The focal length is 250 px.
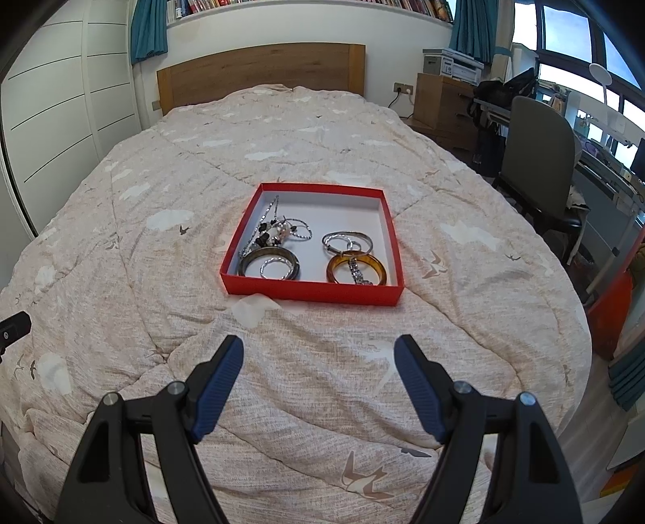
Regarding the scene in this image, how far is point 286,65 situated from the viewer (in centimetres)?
128.9

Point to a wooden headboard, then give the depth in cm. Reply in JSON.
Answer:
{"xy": [258, 71], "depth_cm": 129.0}

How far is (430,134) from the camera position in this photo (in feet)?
4.65

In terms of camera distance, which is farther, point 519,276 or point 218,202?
point 218,202

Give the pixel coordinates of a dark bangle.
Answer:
(269, 263)

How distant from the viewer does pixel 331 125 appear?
2.832 feet

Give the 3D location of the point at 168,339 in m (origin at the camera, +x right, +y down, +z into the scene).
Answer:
(-0.170, 0.076, 0.235)

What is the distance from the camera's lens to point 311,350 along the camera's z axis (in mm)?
223

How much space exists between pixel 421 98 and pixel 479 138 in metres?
0.56

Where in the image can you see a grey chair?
[536, 157]

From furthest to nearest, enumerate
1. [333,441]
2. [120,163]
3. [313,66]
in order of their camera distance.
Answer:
[313,66] > [120,163] > [333,441]

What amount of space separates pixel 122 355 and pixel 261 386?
0.19 m

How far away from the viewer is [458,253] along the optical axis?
0.32 m

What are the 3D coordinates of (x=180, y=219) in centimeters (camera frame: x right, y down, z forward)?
(-24.8, -9.4, 38.8)

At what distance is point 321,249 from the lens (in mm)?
339

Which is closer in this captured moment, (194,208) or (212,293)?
(212,293)

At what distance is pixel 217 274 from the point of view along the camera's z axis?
0.971 feet

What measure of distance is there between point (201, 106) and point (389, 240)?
61.75 inches

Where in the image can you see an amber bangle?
(357, 271)

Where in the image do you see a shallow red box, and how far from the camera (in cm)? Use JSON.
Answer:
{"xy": [313, 291], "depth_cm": 26.3}

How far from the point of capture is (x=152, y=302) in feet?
0.87
